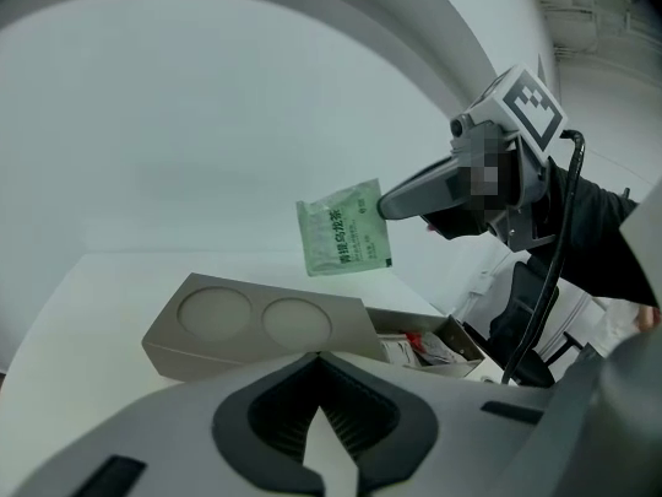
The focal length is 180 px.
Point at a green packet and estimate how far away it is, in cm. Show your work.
Pixel: (342, 227)
Opposite edges: (302, 236), (385, 222)
Span in the image = sqrt((385 - 302)**2 + (236 - 222)**2) = 84 px
Physical span ~ 8.5 cm
Depth = focal length * physical span / span in the image = 180 * 8.5 / 84 = 18.2 cm
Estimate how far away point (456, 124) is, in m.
0.134
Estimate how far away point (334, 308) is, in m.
0.236
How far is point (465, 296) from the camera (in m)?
1.496
